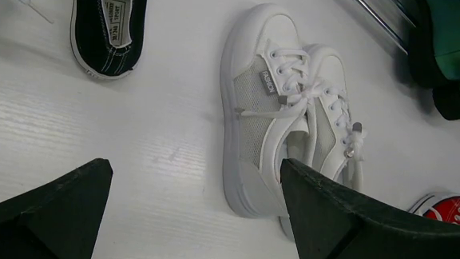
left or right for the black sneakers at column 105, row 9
left
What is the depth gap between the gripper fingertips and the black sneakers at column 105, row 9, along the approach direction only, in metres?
0.145
